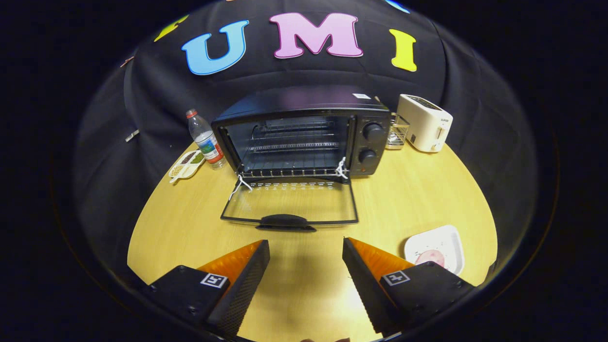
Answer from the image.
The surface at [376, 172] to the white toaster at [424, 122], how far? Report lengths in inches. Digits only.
10.1

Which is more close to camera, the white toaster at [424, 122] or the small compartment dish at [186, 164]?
white toaster

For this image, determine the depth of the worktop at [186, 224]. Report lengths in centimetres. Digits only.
30.9

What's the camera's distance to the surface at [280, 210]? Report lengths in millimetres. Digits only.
326

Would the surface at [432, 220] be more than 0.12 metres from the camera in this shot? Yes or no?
Yes.

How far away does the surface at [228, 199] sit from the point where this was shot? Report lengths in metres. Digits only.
0.360

